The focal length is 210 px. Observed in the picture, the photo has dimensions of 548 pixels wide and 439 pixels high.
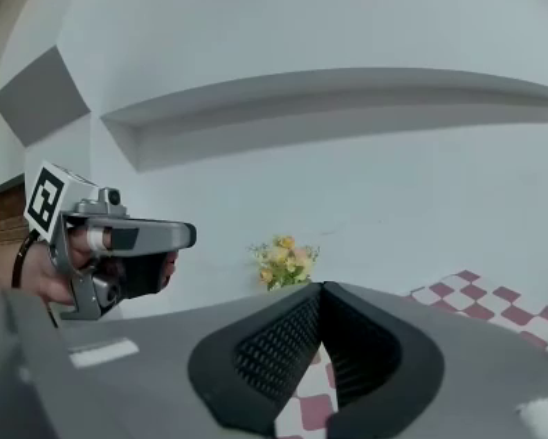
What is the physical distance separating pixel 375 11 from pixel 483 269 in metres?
1.07

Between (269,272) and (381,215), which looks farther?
(381,215)

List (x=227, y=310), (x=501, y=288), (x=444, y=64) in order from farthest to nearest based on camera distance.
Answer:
(x=501, y=288) → (x=444, y=64) → (x=227, y=310)

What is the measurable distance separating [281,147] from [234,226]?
0.28 meters

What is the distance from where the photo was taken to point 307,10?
1.298 ft

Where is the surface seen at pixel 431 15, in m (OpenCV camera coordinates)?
(0.471, -0.651, 0.348)

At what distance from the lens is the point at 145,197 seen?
686mm

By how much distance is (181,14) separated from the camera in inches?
16.79

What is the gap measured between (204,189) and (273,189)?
218 millimetres

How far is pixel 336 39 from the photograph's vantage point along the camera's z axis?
0.40m

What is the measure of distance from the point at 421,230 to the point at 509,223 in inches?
20.67

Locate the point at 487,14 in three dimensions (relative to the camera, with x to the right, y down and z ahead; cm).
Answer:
(81.1, -81.0, 29.6)

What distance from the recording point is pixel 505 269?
0.60 meters

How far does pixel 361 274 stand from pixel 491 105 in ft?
3.06

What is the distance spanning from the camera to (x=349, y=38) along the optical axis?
1.306 ft

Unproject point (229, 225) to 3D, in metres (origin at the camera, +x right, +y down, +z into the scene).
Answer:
(-0.140, 0.018, 0.669)

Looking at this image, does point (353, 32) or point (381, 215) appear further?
point (381, 215)

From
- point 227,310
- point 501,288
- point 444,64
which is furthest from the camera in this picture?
point 501,288

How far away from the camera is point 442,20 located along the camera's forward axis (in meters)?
0.34

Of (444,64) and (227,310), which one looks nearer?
(227,310)

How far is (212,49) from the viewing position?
43.6cm

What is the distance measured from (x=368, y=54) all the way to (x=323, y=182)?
1.292ft

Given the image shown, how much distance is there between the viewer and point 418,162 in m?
0.58
